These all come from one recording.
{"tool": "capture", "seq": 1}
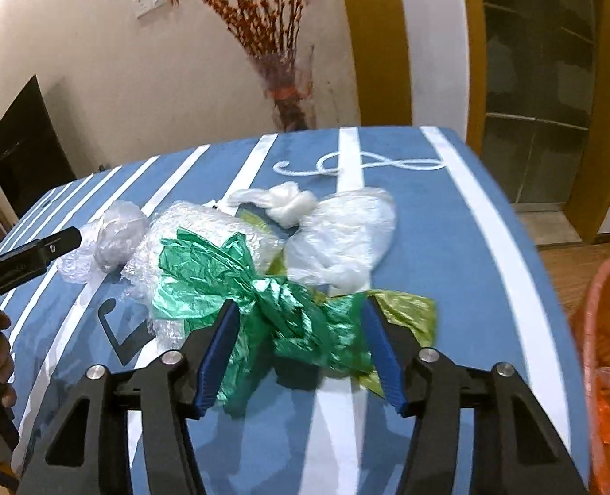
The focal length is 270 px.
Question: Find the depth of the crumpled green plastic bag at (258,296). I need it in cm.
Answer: Approximately 13.2 centimetres

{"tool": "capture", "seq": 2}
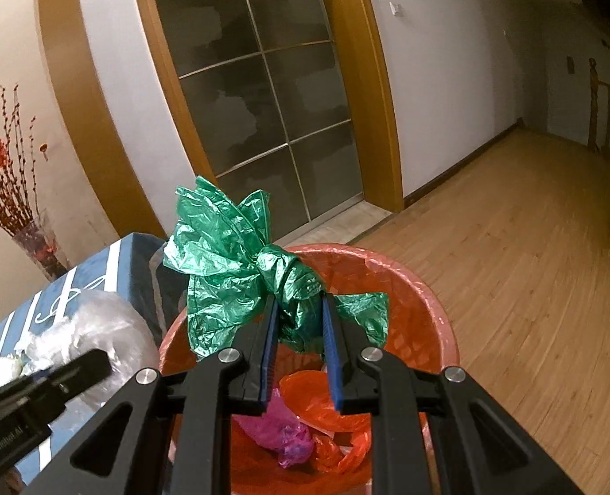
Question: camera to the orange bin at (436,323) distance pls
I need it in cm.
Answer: Approximately 19.9 centimetres

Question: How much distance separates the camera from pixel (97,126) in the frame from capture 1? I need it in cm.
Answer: Approximately 85.4 centimetres

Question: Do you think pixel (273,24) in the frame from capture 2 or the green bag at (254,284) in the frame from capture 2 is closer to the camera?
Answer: The green bag at (254,284) in the frame from capture 2

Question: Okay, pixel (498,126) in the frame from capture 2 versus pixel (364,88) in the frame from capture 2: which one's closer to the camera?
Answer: Pixel (364,88) in the frame from capture 2

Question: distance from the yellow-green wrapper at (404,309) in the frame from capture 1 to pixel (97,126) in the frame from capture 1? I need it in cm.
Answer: Approximately 131.6 centimetres

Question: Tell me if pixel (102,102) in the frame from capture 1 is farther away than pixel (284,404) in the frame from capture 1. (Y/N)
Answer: Y

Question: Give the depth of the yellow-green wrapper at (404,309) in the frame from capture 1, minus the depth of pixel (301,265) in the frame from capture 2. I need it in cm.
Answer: 3.9 centimetres

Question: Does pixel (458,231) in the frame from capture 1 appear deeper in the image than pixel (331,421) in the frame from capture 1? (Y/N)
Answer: Y

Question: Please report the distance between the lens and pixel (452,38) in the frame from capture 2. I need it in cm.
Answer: Approximately 127.8 centimetres

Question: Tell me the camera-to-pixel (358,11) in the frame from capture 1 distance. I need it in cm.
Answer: Approximately 52.1 centimetres

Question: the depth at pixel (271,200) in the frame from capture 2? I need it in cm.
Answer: Approximately 144.9 centimetres

